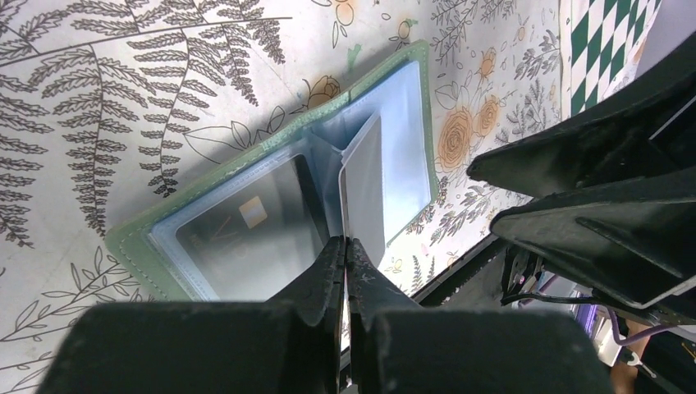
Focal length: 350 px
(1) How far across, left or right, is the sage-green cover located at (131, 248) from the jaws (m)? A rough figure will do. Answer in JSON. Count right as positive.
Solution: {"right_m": -0.07}
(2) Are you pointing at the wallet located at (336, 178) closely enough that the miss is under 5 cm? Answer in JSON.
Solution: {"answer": true}
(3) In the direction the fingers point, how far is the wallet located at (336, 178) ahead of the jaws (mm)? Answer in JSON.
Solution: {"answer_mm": 15}
